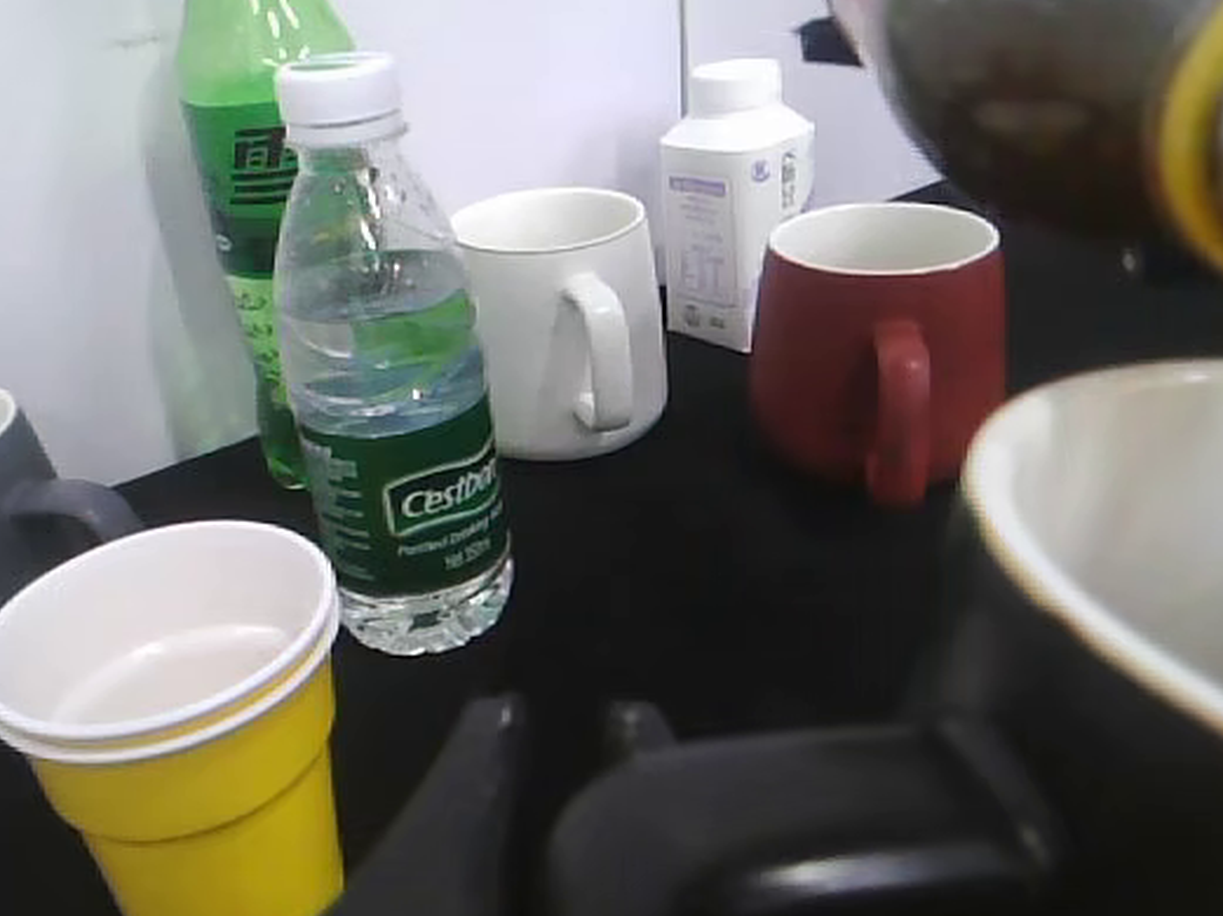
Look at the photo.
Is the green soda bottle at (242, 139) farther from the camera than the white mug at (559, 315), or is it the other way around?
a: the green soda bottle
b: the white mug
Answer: b: the white mug
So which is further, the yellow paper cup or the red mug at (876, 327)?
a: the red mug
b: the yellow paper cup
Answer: a: the red mug
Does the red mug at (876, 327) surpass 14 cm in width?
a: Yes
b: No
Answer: b: No
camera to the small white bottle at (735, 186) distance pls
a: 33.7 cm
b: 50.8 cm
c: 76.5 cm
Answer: b: 50.8 cm
